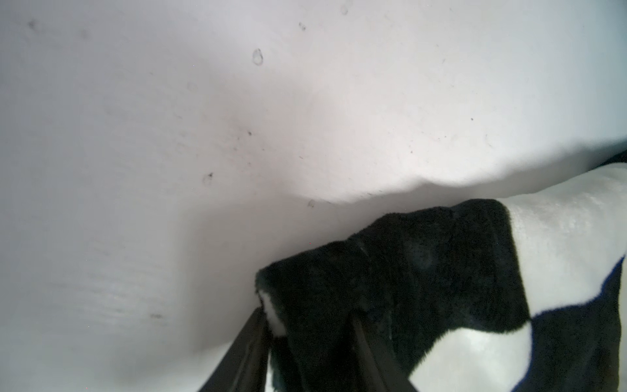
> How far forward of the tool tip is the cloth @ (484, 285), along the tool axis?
0.022 m or so.
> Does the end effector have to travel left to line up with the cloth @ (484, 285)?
No.
